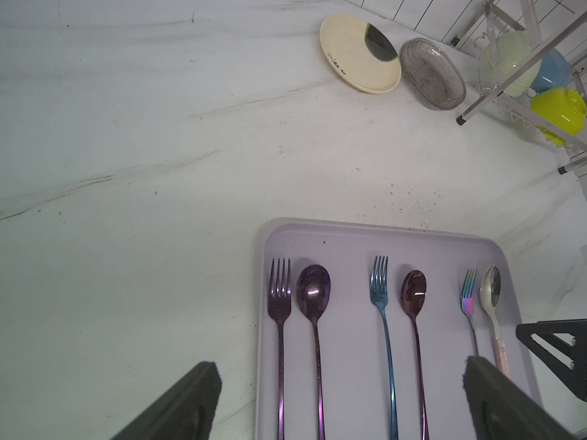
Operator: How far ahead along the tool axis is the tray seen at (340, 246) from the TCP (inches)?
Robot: 8.1 inches.
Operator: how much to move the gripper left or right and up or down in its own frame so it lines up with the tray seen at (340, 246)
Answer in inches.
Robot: Right 0.8 inches; down 3.0 inches.
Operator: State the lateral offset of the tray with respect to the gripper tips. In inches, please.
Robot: Right 0.8 inches.
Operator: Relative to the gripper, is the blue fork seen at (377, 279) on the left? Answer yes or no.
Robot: No.
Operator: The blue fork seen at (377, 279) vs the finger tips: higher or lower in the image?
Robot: Higher.
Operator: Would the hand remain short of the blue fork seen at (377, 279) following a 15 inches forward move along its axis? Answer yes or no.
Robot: No.
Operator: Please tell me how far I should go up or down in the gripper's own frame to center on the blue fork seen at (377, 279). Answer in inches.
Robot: Down 4.3 inches.
